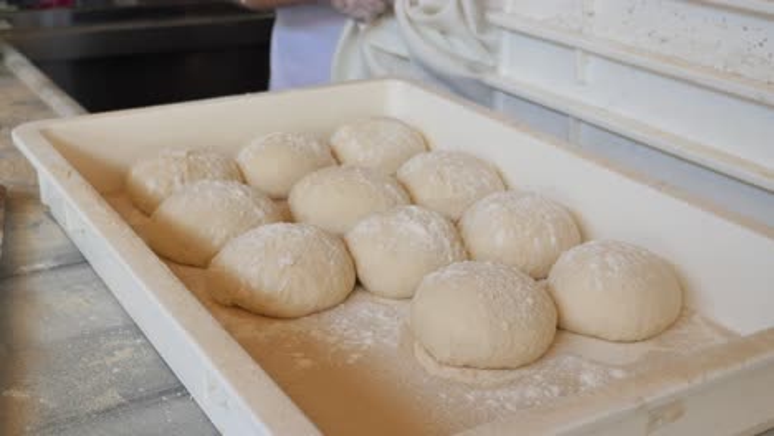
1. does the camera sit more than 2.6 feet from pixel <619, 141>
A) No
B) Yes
B
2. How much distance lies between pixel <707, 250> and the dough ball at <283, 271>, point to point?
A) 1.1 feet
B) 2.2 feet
A
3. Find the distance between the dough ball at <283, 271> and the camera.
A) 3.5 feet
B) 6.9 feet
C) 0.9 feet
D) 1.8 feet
A
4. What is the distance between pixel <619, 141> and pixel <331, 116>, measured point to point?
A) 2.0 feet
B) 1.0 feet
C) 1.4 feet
B
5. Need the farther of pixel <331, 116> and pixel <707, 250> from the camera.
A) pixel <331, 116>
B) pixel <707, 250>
A
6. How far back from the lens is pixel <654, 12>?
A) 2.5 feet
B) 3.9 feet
B
